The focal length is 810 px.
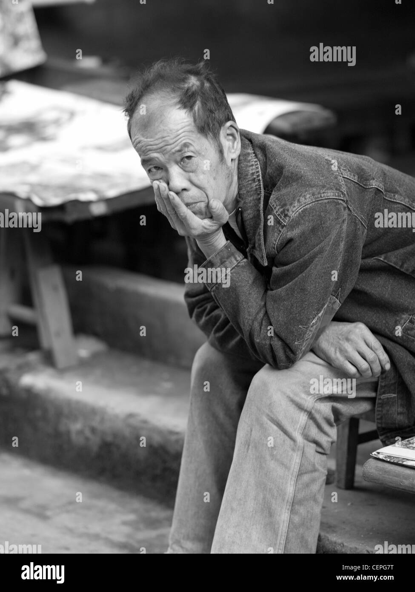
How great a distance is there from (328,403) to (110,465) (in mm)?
1685

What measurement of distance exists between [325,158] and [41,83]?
10.7ft

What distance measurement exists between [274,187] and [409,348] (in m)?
0.56

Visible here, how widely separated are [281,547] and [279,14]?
522cm

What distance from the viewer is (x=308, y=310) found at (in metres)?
2.00

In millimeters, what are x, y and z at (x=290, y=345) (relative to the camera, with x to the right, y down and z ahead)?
(208, 123, 2021)

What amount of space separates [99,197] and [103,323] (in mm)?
900

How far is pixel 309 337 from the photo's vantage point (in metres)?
2.03

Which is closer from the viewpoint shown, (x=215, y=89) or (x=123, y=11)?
(x=215, y=89)

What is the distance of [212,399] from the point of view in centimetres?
246

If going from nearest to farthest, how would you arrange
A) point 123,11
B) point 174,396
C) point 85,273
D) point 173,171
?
point 173,171 < point 174,396 < point 85,273 < point 123,11

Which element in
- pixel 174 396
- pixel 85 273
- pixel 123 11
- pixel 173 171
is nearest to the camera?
pixel 173 171

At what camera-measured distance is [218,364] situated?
8.05 ft

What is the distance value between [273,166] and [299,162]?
71 millimetres

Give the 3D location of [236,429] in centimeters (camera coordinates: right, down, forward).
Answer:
(9, 40, 246)

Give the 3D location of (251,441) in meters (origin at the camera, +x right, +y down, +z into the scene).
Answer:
(0.11, 0.37, 2.09)

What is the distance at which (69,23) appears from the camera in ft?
23.6

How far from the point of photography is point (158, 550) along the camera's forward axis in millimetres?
2996

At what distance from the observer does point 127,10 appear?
6809 mm

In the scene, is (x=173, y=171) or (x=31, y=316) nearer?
(x=173, y=171)

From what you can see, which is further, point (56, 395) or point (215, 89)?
point (56, 395)

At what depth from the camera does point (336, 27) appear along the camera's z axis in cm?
627

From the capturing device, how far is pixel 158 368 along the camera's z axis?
3.97 metres
